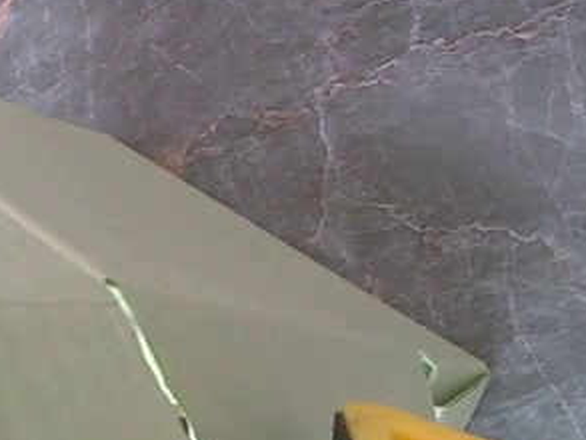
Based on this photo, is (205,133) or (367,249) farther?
(205,133)

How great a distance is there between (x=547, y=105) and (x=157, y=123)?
12.8 cm

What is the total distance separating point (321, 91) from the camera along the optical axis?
226mm

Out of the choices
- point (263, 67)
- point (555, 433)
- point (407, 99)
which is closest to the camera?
point (555, 433)

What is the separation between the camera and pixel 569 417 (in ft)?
0.62

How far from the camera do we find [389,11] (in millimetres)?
215

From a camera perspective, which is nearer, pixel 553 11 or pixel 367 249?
pixel 553 11

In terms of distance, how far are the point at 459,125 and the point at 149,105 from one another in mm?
110

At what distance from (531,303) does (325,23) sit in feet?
0.32

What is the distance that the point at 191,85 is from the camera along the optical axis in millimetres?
252

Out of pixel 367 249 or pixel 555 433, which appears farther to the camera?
pixel 367 249

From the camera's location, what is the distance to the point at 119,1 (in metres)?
0.27

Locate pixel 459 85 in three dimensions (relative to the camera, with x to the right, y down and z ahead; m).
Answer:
(0.043, -0.036, 0.204)

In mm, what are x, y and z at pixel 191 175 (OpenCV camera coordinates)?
(-33, -15, 251)

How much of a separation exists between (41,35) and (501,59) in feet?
0.59

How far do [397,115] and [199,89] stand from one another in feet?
0.23

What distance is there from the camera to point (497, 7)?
0.20 meters

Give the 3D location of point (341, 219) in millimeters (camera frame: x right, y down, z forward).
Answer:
(13, -1, 222)

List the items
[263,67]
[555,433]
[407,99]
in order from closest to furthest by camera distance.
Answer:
[555,433] < [407,99] < [263,67]

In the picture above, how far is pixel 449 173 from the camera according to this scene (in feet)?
0.67

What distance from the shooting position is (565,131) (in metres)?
0.19

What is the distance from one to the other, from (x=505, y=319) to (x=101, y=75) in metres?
0.16

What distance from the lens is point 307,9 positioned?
23.0 cm
